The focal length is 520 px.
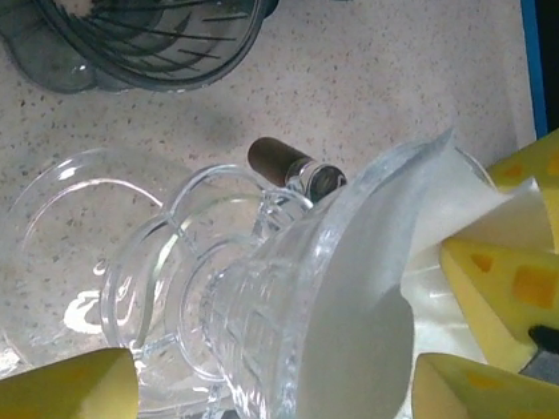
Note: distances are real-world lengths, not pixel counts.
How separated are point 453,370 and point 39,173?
0.700 feet

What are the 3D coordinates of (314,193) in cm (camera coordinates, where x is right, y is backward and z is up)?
(1.5, -21.9, 0.7)

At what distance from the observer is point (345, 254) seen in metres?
0.086

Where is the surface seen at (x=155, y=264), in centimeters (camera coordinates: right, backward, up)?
(-6.7, -28.0, -2.9)

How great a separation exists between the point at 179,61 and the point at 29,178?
9.1 centimetres

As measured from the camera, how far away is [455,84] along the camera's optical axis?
494mm

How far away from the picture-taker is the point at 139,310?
10.83 inches

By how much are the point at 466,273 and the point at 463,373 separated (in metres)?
0.065

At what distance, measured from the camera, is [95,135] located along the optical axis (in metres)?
0.256

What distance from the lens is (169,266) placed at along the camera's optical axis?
28.5cm

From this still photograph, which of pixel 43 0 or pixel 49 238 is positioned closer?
pixel 43 0

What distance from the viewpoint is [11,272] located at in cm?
23.3

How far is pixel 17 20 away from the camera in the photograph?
8.64 inches

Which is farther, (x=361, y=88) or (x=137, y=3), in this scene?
(x=361, y=88)

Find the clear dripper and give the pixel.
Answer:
[240, 322]

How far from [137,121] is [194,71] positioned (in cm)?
7.9

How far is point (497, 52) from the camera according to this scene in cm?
55.1

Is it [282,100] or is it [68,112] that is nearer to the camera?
[68,112]
